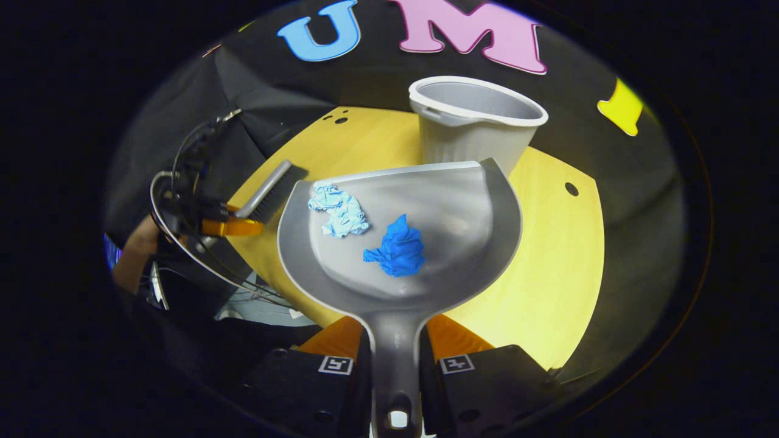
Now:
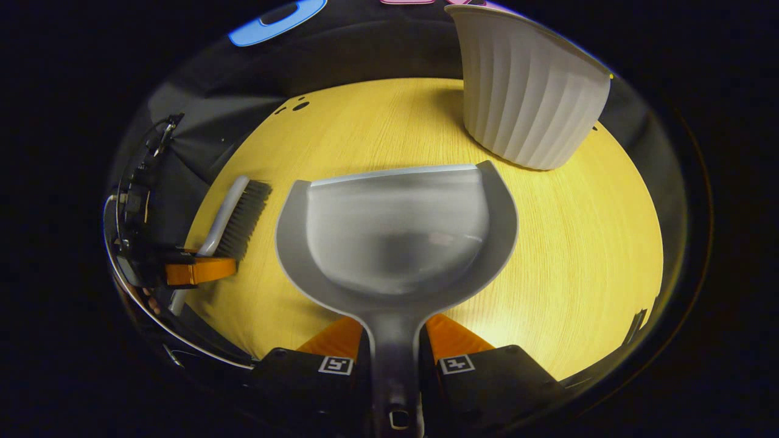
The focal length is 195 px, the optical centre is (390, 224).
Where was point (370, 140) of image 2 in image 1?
[363, 162]
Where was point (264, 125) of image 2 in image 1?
[314, 125]
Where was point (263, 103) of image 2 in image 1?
[319, 104]
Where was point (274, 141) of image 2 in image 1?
[316, 143]
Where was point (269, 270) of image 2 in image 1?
hidden
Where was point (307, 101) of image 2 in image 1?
[347, 116]
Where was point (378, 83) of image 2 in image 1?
[399, 115]
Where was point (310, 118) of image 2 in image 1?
[343, 133]
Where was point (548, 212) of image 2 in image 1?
hidden
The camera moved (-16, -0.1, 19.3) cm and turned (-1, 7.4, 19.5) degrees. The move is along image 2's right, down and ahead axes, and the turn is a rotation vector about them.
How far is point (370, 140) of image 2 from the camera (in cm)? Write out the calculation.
Match in image 1: (363, 162)
Lens distortion: too large to triangulate
Depth: about 27.8 cm
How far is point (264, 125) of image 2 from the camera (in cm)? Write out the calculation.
Match in image 1: (314, 125)
Lens distortion: too large to triangulate
Depth: about 40.2 cm
